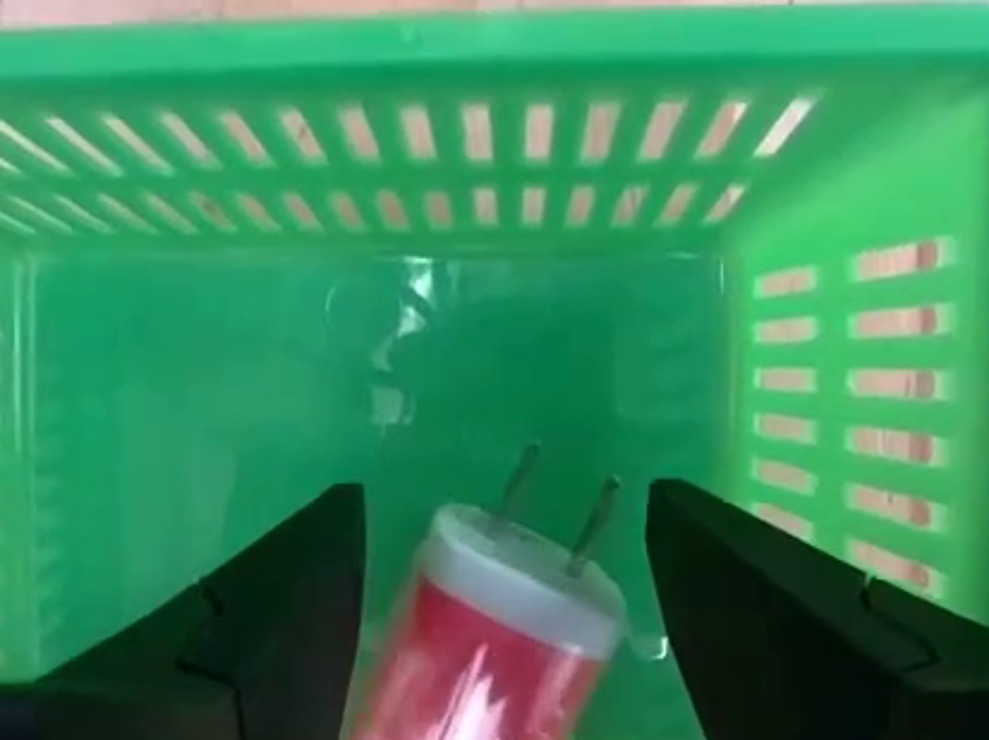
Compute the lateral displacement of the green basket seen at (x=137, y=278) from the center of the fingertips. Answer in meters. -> 0.068 left
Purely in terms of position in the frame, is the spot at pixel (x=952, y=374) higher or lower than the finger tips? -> higher
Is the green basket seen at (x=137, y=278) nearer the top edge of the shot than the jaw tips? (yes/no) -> yes
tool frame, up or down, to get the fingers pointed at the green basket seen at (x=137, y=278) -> up
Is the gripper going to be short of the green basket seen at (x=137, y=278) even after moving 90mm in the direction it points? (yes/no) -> no
